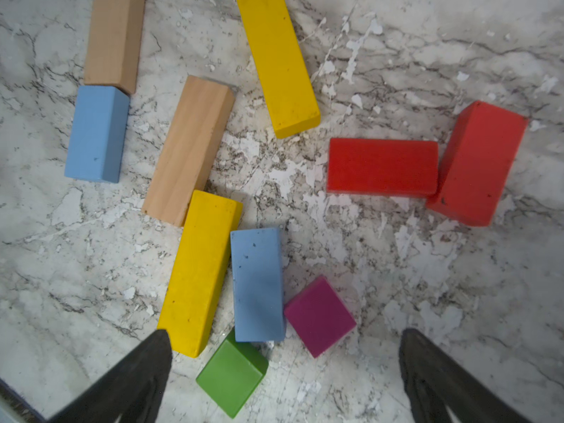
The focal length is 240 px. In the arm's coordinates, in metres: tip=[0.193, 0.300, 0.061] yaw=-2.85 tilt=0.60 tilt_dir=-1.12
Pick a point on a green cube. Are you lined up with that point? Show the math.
Green cube: at (232, 376)
Going straight down, the gripper lands at: (287, 314)
Gap right in the picture ≈ -0.032 m
Gap up in the picture ≈ -0.033 m
Picture right, in the arm's axes = (cos(yaw), sin(yaw)) = (cos(-2.85), sin(-2.85)) = (-0.958, -0.287)
Picture up, in the arm's axes = (-sin(yaw), cos(yaw)) = (0.287, -0.958)
Move = gap right · picture right + gap up · picture up = -0.032 · (-0.958, -0.287) + (-0.033) · (0.287, -0.958) = (0.021, 0.041) m
Goal = tip + move = (0.193, 0.300) + (0.021, 0.041) = (0.214, 0.341) m
Distance to move = √(0.021² + 0.041²) = 0.046 m
Lined up (within 0.02 m)? 0.046 ≥ 0.02, so no
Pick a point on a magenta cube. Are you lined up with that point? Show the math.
Magenta cube: at (320, 314)
Going straight down, the gripper lands at: (287, 314)
Gap right in the picture ≈ 0.019 m
Gap up in the picture ≈ 0.001 m
Picture right, in the arm's axes = (cos(yaw), sin(yaw)) = (cos(-2.85), sin(-2.85)) = (-0.958, -0.287)
Picture up, in the arm's axes = (-sin(yaw), cos(yaw)) = (0.287, -0.958)
Move = gap right · picture right + gap up · picture up = 0.019 · (-0.958, -0.287) + 0.001 · (0.287, -0.958) = (-0.018, -0.006) m
Goal = tip + move = (0.193, 0.300) + (-0.018, -0.006) = (0.175, 0.294) m
Distance to move = √((-0.018)² + (-0.006)²) = 0.019 m
Lined up (within 0.02 m)? 0.019 < 0.02, so yes
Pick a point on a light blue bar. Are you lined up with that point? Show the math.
Light blue bar: at (96, 133)
Going straight down, the gripper lands at: (287, 314)
Gap right in the picture ≈ -0.129 m
Gap up in the picture ≈ 0.106 m
Picture right, in the arm's axes = (cos(yaw), sin(yaw)) = (cos(-2.85), sin(-2.85)) = (-0.958, -0.287)
Picture up, in the arm's axes = (-sin(yaw), cos(yaw)) = (0.287, -0.958)
Move = gap right · picture right + gap up · picture up = -0.129 · (-0.958, -0.287) + 0.106 · (0.287, -0.958) = (0.154, -0.065) m
Goal = tip + move = (0.193, 0.300) + (0.154, -0.065) = (0.347, 0.235) m
Distance to move = √(0.154² + (-0.065)²) = 0.167 m
Lined up (within 0.02 m)? 0.167 ≥ 0.02, so no
